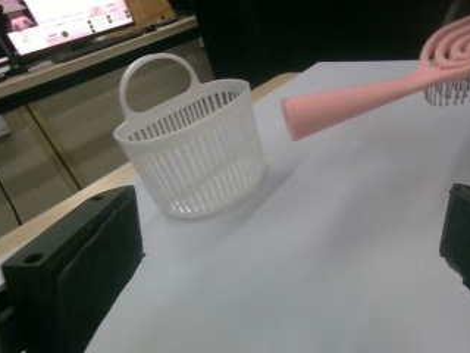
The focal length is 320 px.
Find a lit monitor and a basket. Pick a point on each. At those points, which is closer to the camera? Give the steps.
Lit monitor: at (62, 18), depth ~ 147.8 cm
Basket: at (191, 144), depth ~ 26.0 cm
Depths: 26.0 < 147.8
Closer: basket
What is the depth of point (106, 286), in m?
0.072
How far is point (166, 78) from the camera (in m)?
1.557
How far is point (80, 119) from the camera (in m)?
1.354
